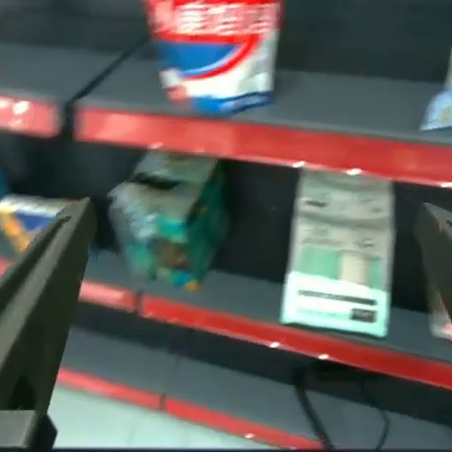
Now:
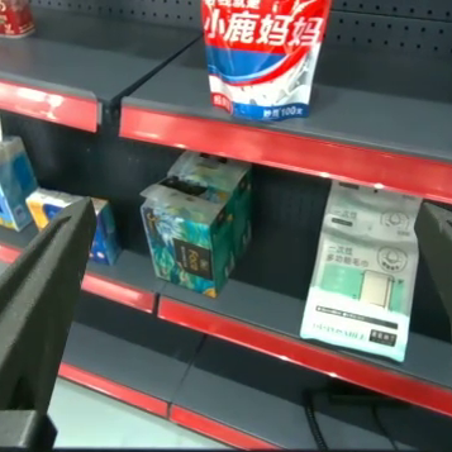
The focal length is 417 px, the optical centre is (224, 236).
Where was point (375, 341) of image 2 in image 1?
[356, 319]
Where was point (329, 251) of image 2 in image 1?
[305, 234]
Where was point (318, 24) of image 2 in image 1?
[270, 10]
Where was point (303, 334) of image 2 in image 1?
[285, 319]
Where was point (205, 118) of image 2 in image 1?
[170, 114]
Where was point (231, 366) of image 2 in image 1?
[219, 354]
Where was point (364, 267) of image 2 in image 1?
[340, 248]
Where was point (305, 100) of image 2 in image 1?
[266, 88]
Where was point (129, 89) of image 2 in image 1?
[86, 89]
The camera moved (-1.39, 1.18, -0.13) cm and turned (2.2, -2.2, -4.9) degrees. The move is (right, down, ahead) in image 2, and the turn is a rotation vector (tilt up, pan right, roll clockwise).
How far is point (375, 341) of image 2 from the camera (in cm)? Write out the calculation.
Match in image 1: (356, 319)
Lens distortion: small
With the camera's turn undone = (356, 319) rotated by (-2.2, 2.2, 4.9) degrees = (367, 349)
Disparity in x = 367 - 375 = -8 px, too small to triangulate
Depth by eye ≈ 67.4 cm
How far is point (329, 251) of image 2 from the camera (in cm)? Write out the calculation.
Match in image 1: (305, 234)
Lens distortion: small
With the camera's turn undone = (305, 234) rotated by (-2.2, 2.2, 4.9) degrees = (321, 258)
Disparity in x = 321 - 329 = -8 px, too small to triangulate
Depth by eye ≈ 72.0 cm
